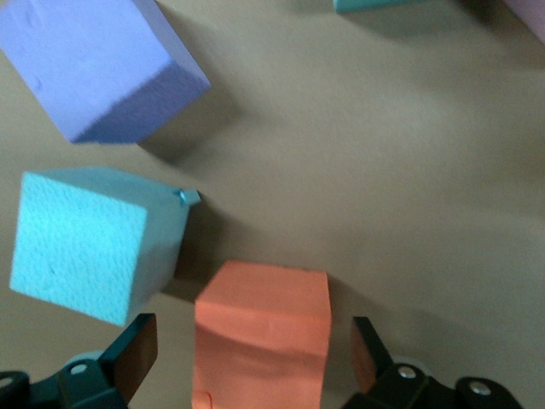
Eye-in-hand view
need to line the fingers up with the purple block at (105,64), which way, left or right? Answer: left
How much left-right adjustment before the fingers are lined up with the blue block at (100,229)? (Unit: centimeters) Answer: 6.7 centimeters left
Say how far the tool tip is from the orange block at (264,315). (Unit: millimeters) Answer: 24 millimeters
